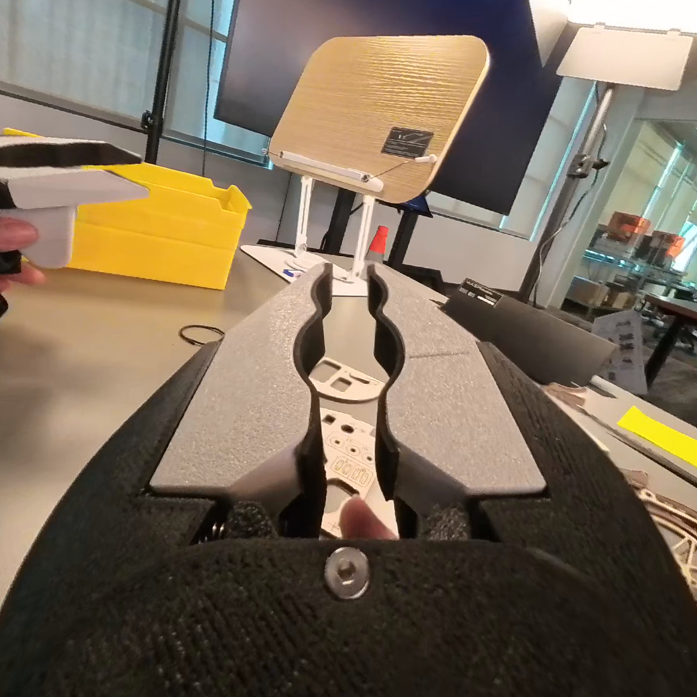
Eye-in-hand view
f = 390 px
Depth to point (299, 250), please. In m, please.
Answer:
0.69 m
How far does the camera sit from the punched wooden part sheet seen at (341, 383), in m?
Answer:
0.33 m
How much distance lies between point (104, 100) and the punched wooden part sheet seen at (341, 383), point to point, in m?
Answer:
2.79 m
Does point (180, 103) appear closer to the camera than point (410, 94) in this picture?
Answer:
No
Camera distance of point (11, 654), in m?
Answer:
0.05 m
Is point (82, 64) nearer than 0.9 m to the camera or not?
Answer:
No
